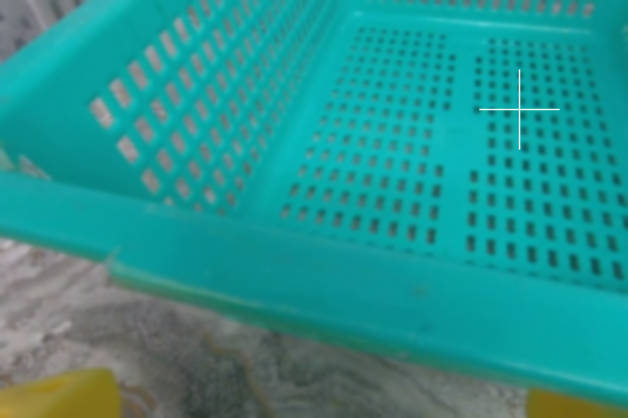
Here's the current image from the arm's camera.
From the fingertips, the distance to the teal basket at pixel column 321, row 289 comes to 39mm.
